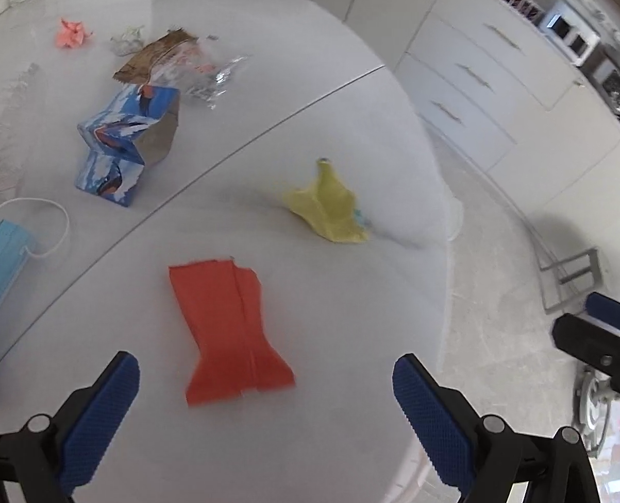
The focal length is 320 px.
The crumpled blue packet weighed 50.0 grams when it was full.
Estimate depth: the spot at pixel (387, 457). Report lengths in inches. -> 6.5 inches
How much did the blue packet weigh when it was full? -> It weighed 50.0 grams when it was full.
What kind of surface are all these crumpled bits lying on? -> A white tabletop
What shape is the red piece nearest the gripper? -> It is narrow in the middle and flares out at both ends, a bit like an hourglass.
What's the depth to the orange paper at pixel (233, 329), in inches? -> 5.8 inches
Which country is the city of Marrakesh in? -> Morocco
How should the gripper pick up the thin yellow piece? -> Pinch it gently by a raised part
